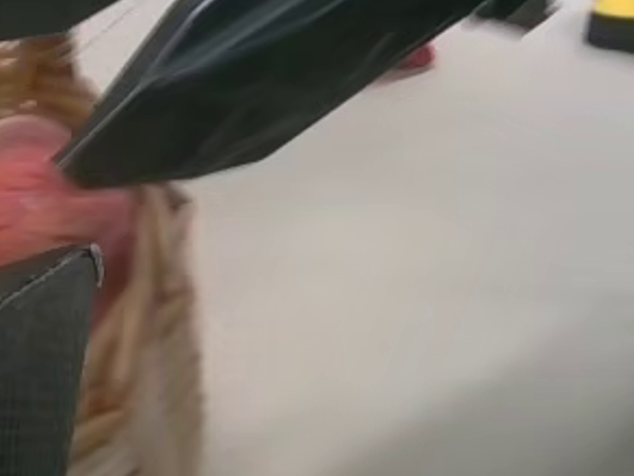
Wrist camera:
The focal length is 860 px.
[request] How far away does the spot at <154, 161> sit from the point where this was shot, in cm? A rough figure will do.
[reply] 11 centimetres
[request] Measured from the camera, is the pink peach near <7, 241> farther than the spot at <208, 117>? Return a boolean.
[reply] True
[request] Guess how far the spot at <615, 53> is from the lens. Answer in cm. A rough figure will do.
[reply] 50 centimetres
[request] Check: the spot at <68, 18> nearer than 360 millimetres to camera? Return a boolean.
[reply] True
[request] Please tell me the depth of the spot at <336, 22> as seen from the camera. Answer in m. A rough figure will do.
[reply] 0.11 metres
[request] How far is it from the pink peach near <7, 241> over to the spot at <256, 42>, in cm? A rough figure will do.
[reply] 10 centimetres
